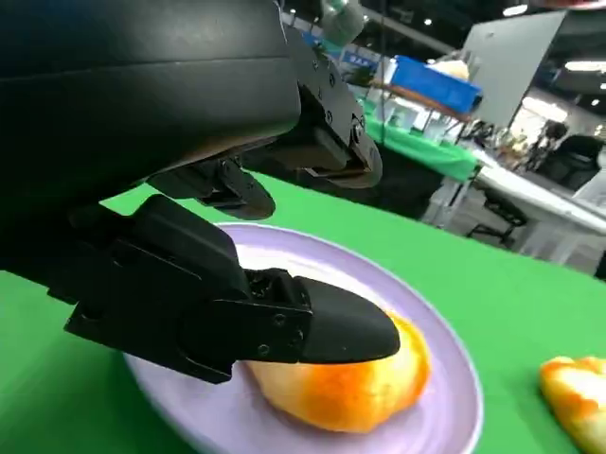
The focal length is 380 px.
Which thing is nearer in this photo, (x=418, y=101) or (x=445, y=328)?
(x=445, y=328)

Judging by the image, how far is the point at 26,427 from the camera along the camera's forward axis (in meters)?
0.127

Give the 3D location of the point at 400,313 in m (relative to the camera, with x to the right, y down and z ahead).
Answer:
(0.065, 0.061, 0.265)

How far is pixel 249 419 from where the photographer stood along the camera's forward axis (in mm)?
159

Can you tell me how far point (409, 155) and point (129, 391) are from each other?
2.920 feet

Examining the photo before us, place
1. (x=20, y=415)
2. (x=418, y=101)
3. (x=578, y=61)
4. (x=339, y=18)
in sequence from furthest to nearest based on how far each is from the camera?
(x=578, y=61)
(x=339, y=18)
(x=418, y=101)
(x=20, y=415)

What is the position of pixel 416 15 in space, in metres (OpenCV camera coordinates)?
(1.487, -2.945, 5.087)

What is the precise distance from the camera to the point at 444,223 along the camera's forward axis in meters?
1.034

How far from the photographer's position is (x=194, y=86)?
6.4 cm

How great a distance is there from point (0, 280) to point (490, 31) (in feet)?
5.485

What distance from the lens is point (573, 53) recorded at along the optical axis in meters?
4.454

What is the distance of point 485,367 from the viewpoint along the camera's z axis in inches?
10.43

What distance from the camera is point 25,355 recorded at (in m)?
0.151

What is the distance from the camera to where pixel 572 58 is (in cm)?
448.2

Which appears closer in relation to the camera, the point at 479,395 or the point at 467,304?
the point at 479,395

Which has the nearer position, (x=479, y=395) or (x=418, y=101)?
(x=479, y=395)

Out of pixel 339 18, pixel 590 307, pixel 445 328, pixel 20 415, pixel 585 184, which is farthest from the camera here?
pixel 585 184

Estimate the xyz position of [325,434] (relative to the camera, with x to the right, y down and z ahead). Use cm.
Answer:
(0.8, 9.2, 16.5)

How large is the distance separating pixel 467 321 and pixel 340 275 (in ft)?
0.410

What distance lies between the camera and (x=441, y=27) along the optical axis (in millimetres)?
5136

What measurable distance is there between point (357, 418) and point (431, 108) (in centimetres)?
98.2

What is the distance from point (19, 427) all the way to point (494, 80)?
1518mm

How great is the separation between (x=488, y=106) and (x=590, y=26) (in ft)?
14.520
